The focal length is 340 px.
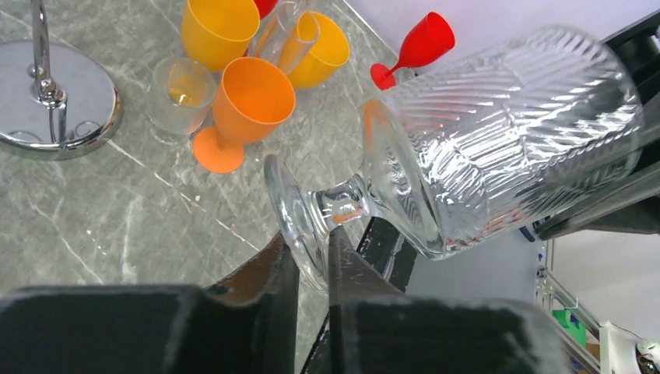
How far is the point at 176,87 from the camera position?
0.409 m

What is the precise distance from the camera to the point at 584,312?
0.867 m

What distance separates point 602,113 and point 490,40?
785 millimetres

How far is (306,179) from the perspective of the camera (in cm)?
56.5

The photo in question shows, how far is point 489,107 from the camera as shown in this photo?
101 mm

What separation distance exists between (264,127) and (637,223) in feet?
1.027

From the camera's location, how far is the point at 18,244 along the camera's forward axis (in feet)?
1.132

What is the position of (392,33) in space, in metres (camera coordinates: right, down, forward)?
(0.161, -0.394, 0.846)

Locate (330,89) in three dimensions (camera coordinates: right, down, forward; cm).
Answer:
(0.2, -19.5, 66.3)

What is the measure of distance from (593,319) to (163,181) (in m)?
1.078

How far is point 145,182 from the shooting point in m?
0.429

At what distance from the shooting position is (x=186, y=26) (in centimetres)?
37.3

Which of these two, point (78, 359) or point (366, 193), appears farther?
point (366, 193)

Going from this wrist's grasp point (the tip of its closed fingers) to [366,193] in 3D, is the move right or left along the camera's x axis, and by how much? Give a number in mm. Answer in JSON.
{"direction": "right", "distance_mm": 20}

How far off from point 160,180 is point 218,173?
3.04 inches

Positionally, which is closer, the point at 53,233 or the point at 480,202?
the point at 480,202

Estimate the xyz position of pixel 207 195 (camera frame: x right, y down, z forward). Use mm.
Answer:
(-170, 9, 467)

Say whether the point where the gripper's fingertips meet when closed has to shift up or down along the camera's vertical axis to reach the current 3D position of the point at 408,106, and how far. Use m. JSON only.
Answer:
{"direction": "up", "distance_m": 0.044}

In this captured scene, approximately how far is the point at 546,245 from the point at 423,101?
1.030 metres

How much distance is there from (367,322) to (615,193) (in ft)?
0.378

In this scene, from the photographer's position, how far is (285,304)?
87 millimetres

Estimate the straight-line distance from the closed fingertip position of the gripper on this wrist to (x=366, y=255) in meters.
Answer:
0.452

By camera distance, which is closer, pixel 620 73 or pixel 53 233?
pixel 620 73

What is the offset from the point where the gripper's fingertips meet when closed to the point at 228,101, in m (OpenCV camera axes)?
(-0.097, -0.107, 0.195)

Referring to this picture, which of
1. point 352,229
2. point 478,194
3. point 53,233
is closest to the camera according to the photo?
point 478,194

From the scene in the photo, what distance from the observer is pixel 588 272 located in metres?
0.916

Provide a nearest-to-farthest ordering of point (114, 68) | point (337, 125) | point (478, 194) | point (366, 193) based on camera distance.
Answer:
1. point (478, 194)
2. point (366, 193)
3. point (114, 68)
4. point (337, 125)
